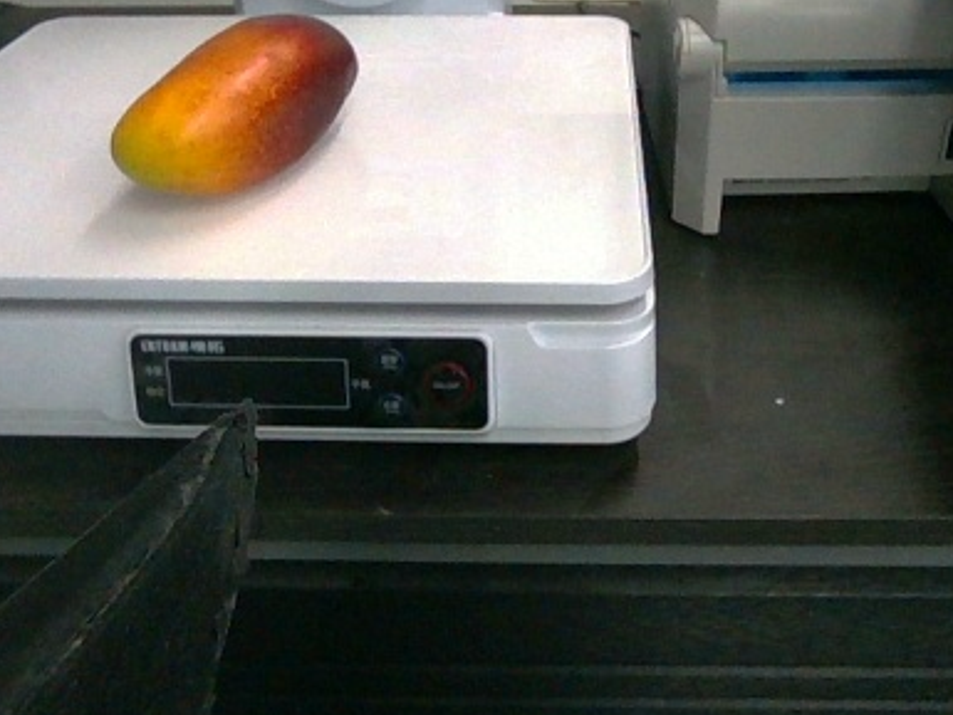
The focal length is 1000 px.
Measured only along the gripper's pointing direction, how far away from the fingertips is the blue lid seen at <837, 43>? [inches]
16 inches
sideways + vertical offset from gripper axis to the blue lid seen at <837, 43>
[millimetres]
Right by 124 millimetres, down by 107 millimetres
